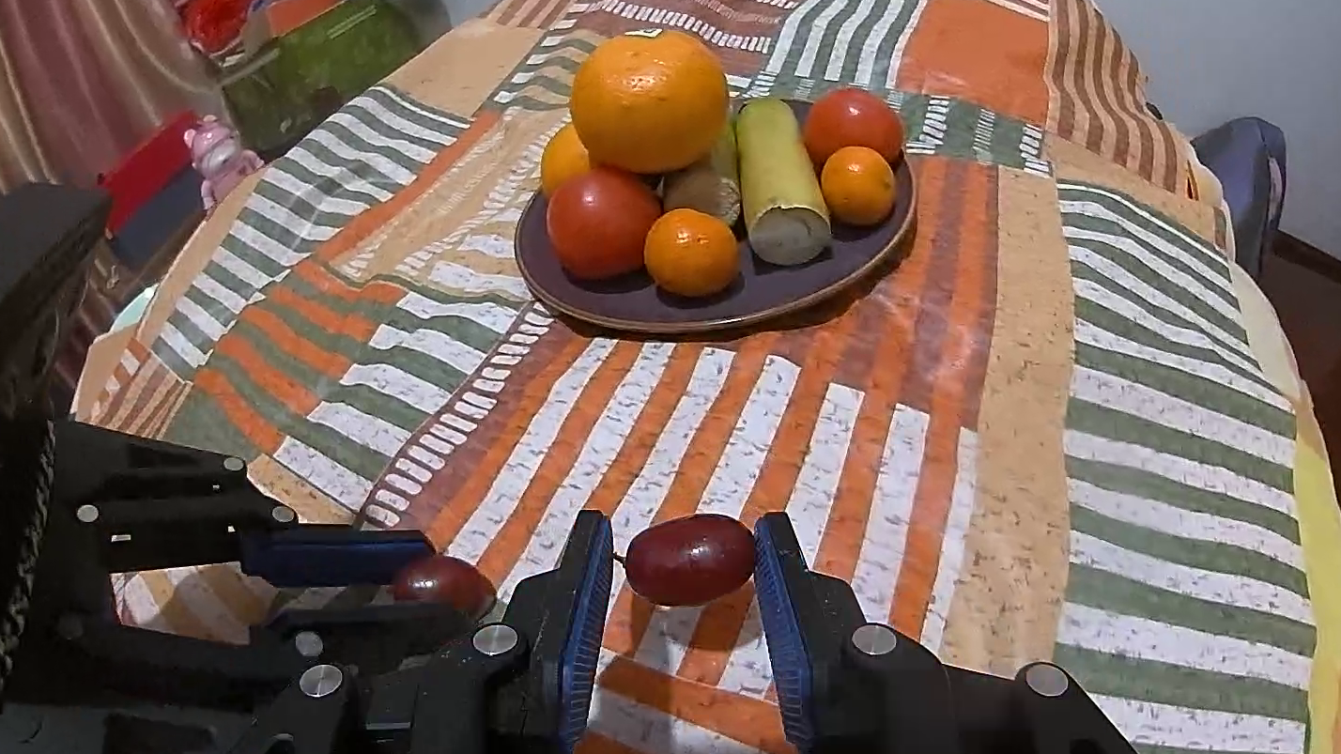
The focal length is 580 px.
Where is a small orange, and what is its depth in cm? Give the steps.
Location: (691, 253)
Edges: (645, 240), (738, 268)
Apparent span = sqrt((738 - 645)**2 + (268 - 240)**2) = 97 px
Real span ~ 3.8 cm
Depth = focal length * real span / apparent span = 580 * 3.8 / 97 = 22.7 cm
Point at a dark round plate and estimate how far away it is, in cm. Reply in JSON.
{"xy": [628, 304], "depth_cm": 23.7}
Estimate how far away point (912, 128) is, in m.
0.34
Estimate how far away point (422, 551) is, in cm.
15.6
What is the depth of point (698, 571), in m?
0.11
